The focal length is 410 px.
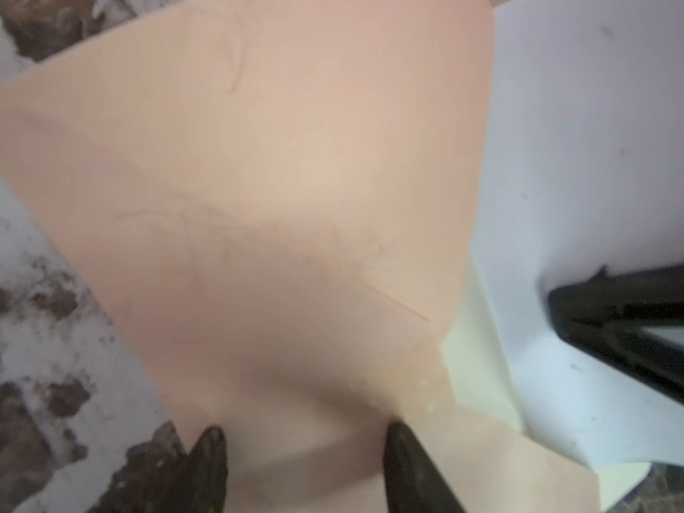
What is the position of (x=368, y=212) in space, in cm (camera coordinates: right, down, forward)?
(0.6, -1.0, 9.7)

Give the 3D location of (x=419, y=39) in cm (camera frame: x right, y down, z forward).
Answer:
(1.7, -4.7, 9.3)

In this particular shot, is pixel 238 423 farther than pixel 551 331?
No

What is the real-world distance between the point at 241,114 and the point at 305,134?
0.015 metres

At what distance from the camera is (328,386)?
0.103m

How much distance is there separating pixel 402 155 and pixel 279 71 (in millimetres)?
33

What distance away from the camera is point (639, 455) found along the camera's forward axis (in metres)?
0.137

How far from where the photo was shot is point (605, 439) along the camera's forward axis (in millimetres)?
135

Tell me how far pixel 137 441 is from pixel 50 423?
0.061 feet

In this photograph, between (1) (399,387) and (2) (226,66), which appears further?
(1) (399,387)

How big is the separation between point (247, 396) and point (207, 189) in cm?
4.6

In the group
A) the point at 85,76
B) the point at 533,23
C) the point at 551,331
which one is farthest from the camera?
the point at 551,331

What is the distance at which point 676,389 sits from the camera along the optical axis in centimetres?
10.5

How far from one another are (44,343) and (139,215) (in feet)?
0.104

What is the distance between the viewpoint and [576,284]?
110 mm

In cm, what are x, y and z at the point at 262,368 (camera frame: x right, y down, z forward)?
(-1.9, 2.4, 9.8)

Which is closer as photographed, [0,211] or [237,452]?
[0,211]

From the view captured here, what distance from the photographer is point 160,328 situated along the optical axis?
0.295ft

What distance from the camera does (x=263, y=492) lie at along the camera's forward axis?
0.345ft

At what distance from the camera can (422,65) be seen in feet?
0.309

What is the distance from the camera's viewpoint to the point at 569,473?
13.5 centimetres

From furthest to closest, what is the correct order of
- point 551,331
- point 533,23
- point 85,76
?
point 551,331
point 533,23
point 85,76

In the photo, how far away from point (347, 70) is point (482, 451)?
100mm
